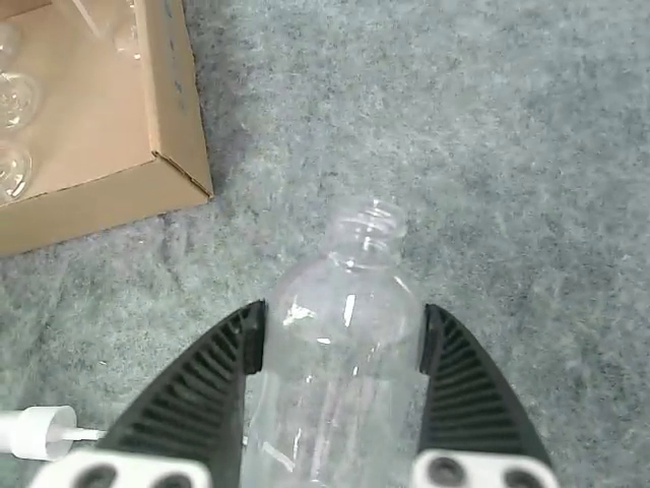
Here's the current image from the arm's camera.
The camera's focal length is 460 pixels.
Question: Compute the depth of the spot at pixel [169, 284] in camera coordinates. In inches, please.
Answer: 9

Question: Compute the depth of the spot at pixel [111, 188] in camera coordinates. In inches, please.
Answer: 8

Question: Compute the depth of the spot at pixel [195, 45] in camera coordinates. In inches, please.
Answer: 11

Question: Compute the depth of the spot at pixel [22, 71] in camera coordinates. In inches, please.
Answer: 11

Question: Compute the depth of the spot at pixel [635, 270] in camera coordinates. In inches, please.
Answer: 8

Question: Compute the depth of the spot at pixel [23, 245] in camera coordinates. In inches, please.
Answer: 10

